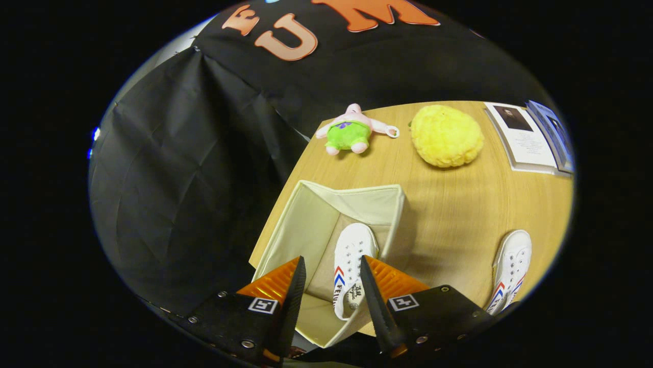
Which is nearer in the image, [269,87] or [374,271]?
[374,271]

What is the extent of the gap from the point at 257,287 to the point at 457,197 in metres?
0.363

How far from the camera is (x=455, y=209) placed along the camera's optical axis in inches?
10.35

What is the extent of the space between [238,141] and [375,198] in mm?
932

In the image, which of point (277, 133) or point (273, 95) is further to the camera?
point (277, 133)

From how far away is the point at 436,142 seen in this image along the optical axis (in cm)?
26.5

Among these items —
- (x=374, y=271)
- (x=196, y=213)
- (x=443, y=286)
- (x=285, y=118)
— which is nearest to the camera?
(x=443, y=286)

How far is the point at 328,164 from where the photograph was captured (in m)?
0.600

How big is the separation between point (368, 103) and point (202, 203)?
1.026 meters

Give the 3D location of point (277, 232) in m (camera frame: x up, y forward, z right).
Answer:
(-0.083, 0.274, -0.092)

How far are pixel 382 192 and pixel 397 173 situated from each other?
23.2cm

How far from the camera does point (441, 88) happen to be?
40.8 cm

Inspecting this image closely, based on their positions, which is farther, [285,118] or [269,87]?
[285,118]

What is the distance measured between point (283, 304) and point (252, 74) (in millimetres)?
1115

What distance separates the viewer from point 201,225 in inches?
27.31

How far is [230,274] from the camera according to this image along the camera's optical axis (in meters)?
0.784

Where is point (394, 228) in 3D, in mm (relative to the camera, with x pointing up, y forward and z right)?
(-46, 168, 69)

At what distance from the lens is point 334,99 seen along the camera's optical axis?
740mm

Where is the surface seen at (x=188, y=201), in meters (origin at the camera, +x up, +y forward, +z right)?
(-0.063, 0.642, -0.745)

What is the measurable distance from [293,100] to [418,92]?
26.72 inches

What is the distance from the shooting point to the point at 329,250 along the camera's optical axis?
14.85 inches

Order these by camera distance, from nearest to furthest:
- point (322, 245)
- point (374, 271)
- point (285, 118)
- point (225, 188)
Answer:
point (374, 271), point (322, 245), point (225, 188), point (285, 118)

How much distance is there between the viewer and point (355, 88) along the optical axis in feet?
2.027
